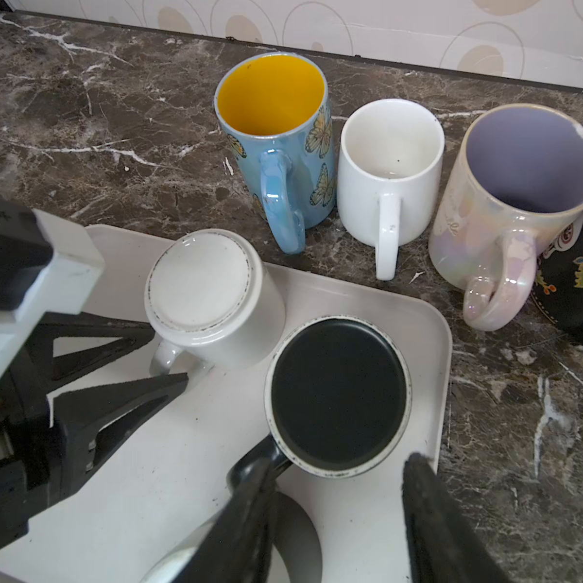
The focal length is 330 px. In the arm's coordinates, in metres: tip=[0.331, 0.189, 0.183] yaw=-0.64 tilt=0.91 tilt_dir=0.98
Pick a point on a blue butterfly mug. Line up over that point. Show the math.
Blue butterfly mug: pixel (270, 98)
Going straight down, the gripper lands at: (346, 465)
Offset right in the image ~ -0.059 m
Offset up in the image ~ 0.262 m
Image right, in the arm's axes = (cos(yaw), sin(yaw)) = (cos(-0.64), sin(-0.64)) = (0.802, -0.597)
Image up, in the arm's axes = (-sin(yaw), cos(yaw)) = (0.597, 0.802)
Move = offset right * image right + offset up * image up = -0.059 * (0.802, -0.597) + 0.262 * (0.597, 0.802) = (0.109, 0.245) m
Goal = tip + move = (0.331, 0.189) + (0.109, 0.245) = (0.440, 0.434) m
Distance to move = sqrt(0.109**2 + 0.245**2) = 0.268 m
Lined up before moving (within 0.02 m)? 0.268 >= 0.02, so no
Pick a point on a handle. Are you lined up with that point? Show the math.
Handle: pixel (503, 272)
Going straight down, the gripper lands at: (346, 465)
Offset right in the image ~ 0.097 m
Offset up in the image ~ 0.097 m
Image right, in the arm's axes = (cos(yaw), sin(yaw)) = (cos(-0.64), sin(-0.64)) = (0.802, -0.597)
Image up, in the arm's axes = (-sin(yaw), cos(yaw)) = (0.597, 0.802)
Move = offset right * image right + offset up * image up = 0.097 * (0.802, -0.597) + 0.097 * (0.597, 0.802) = (0.136, 0.020) m
Goal = tip + move = (0.331, 0.189) + (0.136, 0.020) = (0.467, 0.209) m
Distance to move = sqrt(0.136**2 + 0.020**2) = 0.137 m
Lined up (within 0.02 m)? 0.137 >= 0.02, so no
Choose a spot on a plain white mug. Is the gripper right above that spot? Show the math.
Plain white mug: pixel (393, 134)
Going straight down, the gripper lands at: (346, 465)
Offset right in the image ~ 0.046 m
Offset up in the image ~ 0.246 m
Image right, in the arm's axes = (cos(yaw), sin(yaw)) = (cos(-0.64), sin(-0.64)) = (0.802, -0.597)
Image up, in the arm's axes = (-sin(yaw), cos(yaw)) = (0.597, 0.802)
Move = offset right * image right + offset up * image up = 0.046 * (0.802, -0.597) + 0.246 * (0.597, 0.802) = (0.184, 0.170) m
Goal = tip + move = (0.331, 0.189) + (0.184, 0.170) = (0.515, 0.359) m
Distance to move = sqrt(0.184**2 + 0.170**2) = 0.251 m
Lined up (within 0.02 m)? 0.251 >= 0.02, so no
